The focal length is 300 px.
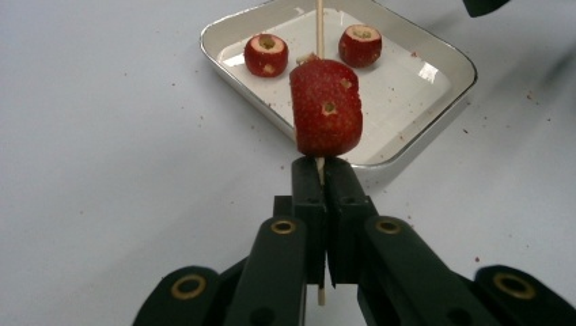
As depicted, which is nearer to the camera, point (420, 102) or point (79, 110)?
point (79, 110)

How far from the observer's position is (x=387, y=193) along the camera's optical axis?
0.160 meters

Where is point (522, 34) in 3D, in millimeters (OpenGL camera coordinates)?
(221, 121, -276)

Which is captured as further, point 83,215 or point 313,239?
point 83,215

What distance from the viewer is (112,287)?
120 mm

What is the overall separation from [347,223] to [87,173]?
0.457 feet

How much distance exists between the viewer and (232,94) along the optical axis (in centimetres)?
19.0

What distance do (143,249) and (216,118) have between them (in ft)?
0.271

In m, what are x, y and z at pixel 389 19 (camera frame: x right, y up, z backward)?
(0.081, 0.116, -0.236)

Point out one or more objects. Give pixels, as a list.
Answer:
- skewer [319, 26]

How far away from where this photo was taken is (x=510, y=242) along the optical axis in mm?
151

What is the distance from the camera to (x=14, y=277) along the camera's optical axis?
0.118m

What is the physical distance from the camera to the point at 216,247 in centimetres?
13.4

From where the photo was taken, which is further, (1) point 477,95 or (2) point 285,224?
(1) point 477,95

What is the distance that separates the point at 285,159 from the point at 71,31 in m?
0.184

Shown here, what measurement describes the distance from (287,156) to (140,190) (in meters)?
0.078

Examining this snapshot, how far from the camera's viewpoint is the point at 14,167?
0.145 metres

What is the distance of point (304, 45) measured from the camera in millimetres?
223
